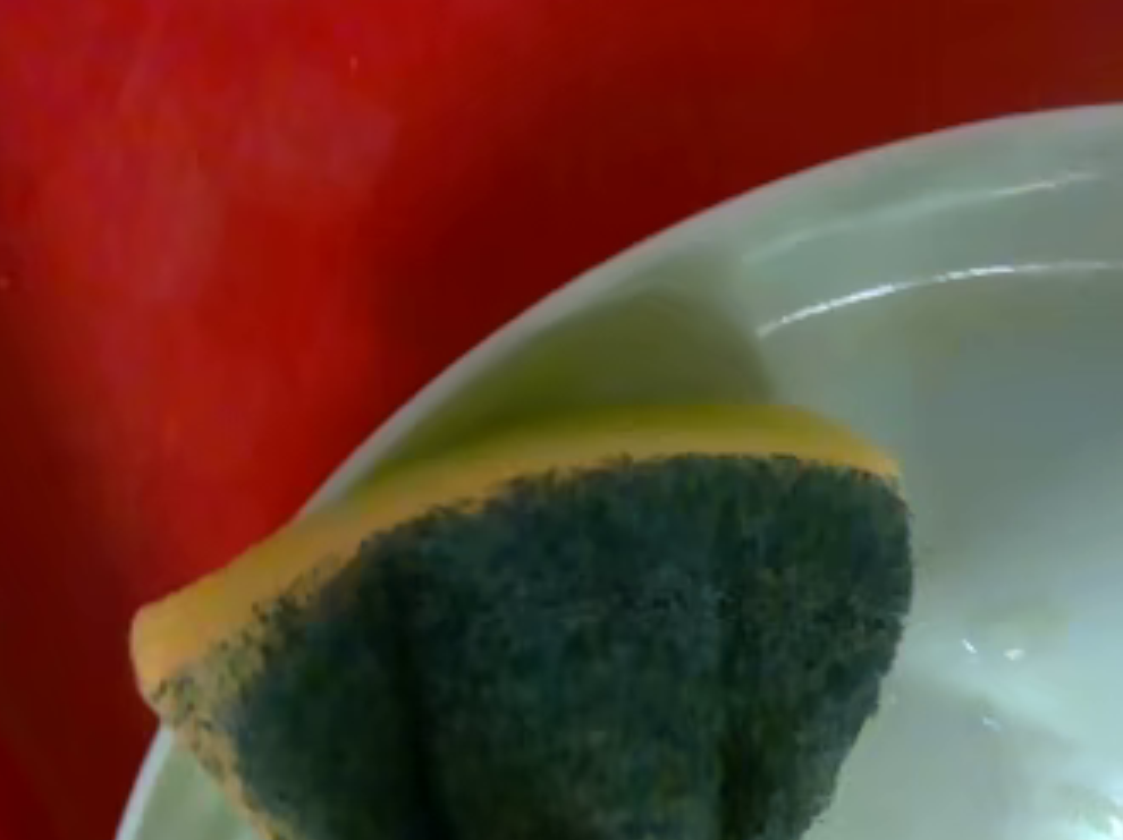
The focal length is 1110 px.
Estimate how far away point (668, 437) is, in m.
0.093
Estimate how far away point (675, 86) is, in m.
0.098
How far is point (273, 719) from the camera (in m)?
0.089
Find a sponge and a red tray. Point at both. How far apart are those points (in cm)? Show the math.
Sponge: pixel (515, 685), depth: about 8.7 cm
Red tray: pixel (32, 243), depth: about 9.8 cm
Offset across the image: about 5.9 cm
Depth offset = 9.8 - 8.7 = 1.1 cm
Total distance = sqrt(offset across the image^2 + depth offset^2) = sqrt(5.9^2 + 1.1^2) = 6.0 cm
